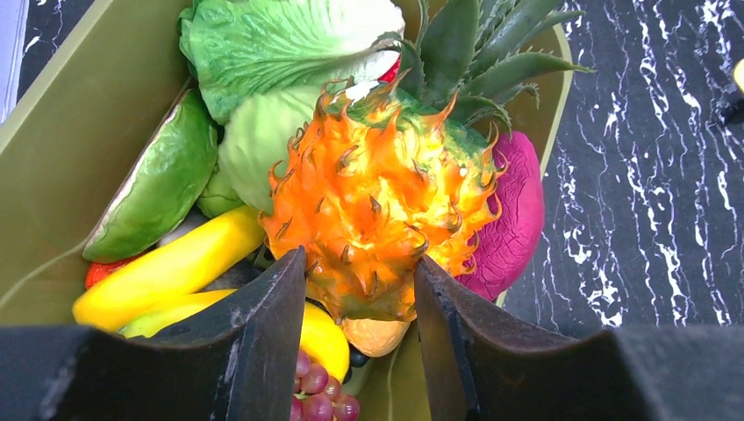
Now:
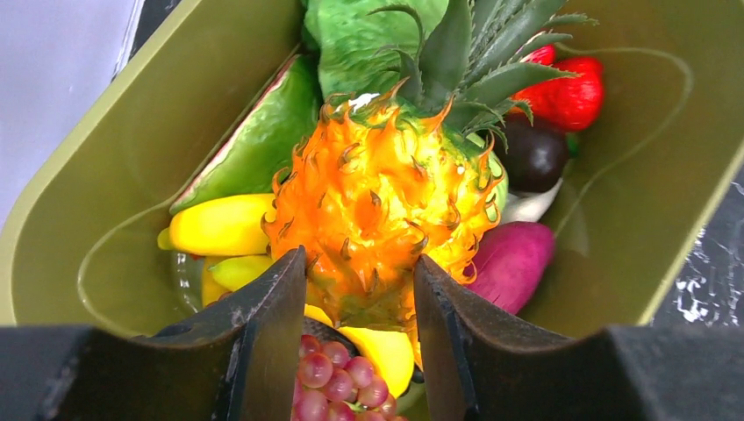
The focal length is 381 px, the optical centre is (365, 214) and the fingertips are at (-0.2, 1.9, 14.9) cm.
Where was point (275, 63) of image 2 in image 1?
[168, 100]
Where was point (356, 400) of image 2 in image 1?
[301, 390]
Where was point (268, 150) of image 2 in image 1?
[171, 178]
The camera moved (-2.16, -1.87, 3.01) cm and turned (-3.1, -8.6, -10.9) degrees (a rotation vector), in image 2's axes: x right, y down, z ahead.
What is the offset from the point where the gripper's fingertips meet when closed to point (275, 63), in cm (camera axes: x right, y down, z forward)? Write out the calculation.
In image 1: (168, 100)
Lens distortion: small, but the parallax is too slight for a reliable depth
Depth ≈ 26.9 cm
Right of the camera = (x − centre x) × depth ÷ focal length = (275 − 365) × 26.9 ÷ 381 = -6.4 cm
Down from the camera = (y − centre y) × depth ÷ focal length = (63 − 214) × 26.9 ÷ 381 = -10.7 cm
From the fingertips = (right, down, depth) − fingertips = (-6.4, -10.7, 26.9) − (-0.2, 1.9, 14.9) = (-6.2, -12.6, 12.0) cm
Would the fingertips close on that exact spot? no
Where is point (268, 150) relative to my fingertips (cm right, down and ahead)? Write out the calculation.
In image 1: (171, 178)
Lens distortion: small
Corrected for the turn = (171, 178) rotated by (3.1, 8.6, 10.9) degrees = (248, 131)
Parallax in x = 248 − 268 = -20 px
Pixels from centre = 248 − 365 = -117 px
Depth = (focal length × move right − pixels from centre × move ahead) ÷ parallax = (381 × (-2.16) − (-117) × 3.01) ÷ (-20) = (-822.96 − (-352.17)) ÷ (-20) = -470.79 ÷ (-20) = 23.5 cm
Right of the camera = (x − centre x) × depth ÷ focal length = (268 − 365) × 23.5 ÷ 381 = -6.0 cm
Down from the camera = (y − centre y) × depth ÷ focal length = (150 − 214) × 23.5 ÷ 381 = -3.9 cm
From the fingertips = (right, down, depth) − fingertips = (-6.0, -3.9, 23.5) − (-0.2, 1.9, 14.9) = (-5.8, -5.8, 8.6) cm
Would the fingertips close on that exact spot? no
